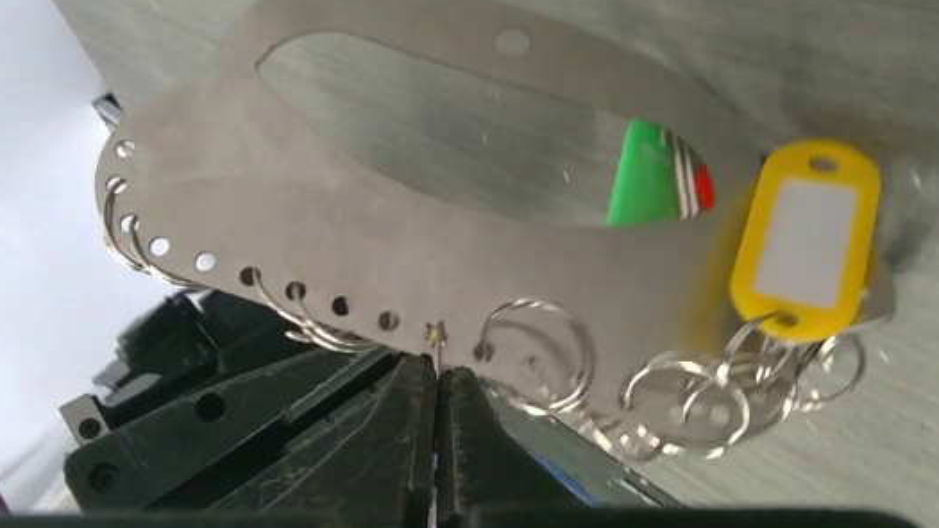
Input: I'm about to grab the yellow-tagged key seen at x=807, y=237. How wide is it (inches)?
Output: around 0.8 inches
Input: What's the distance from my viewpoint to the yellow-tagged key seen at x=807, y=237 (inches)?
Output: around 5.5 inches
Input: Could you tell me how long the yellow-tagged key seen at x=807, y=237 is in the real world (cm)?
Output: around 3.9 centimeters
